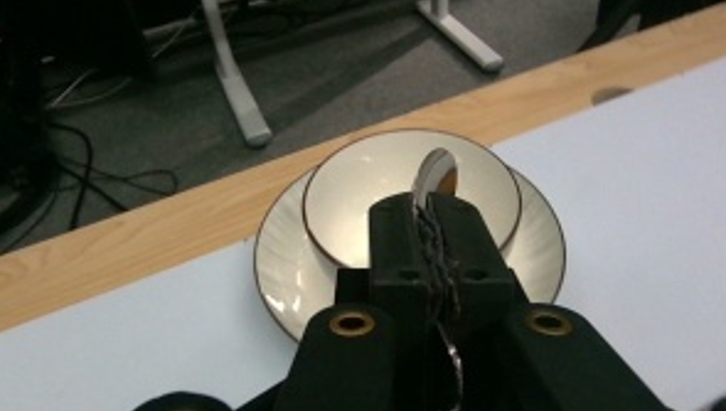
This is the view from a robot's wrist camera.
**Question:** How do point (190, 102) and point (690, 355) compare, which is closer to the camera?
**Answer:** point (690, 355)

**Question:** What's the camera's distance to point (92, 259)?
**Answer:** about 0.393 m

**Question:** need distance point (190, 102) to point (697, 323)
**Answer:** about 1.566 m

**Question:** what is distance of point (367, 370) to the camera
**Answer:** about 0.065 m

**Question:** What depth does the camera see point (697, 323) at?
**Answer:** about 0.291 m

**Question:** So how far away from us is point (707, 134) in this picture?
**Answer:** about 0.402 m

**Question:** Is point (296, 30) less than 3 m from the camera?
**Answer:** yep

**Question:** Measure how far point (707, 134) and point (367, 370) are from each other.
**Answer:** about 0.433 m

